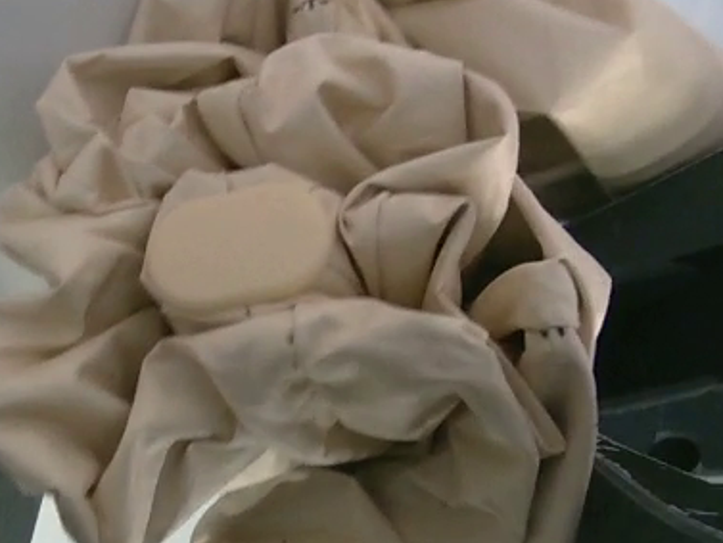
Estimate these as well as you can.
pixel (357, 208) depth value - 9.5cm
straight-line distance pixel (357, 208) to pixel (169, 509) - 4.7cm
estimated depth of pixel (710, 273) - 17.9cm
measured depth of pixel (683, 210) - 17.2cm
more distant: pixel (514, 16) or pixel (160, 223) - Pixel (514, 16)
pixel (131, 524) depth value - 8.8cm
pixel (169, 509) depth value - 9.5cm
